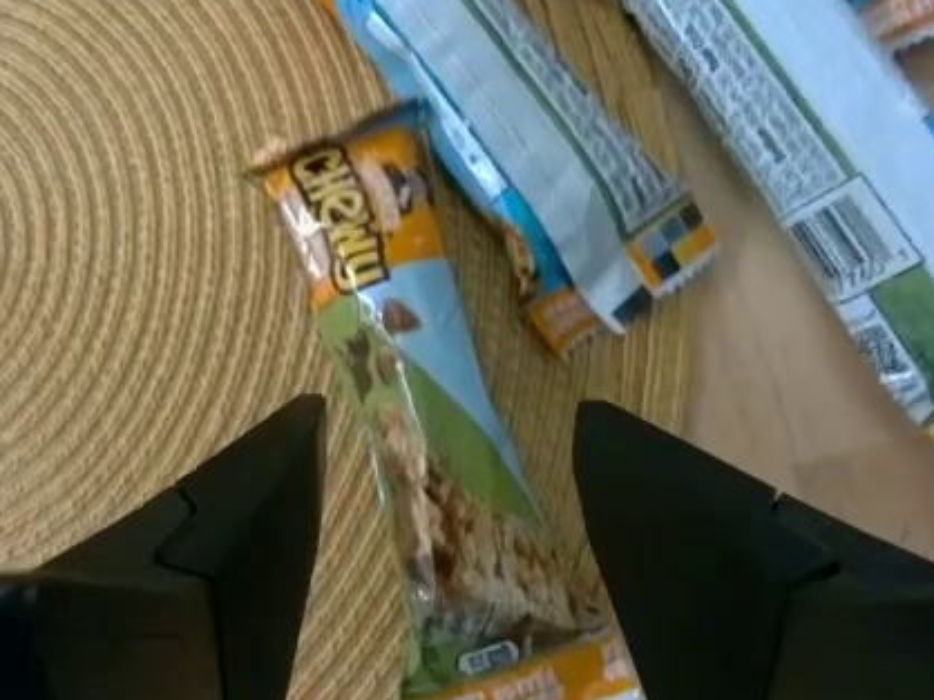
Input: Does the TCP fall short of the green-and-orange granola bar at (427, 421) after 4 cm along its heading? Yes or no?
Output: no
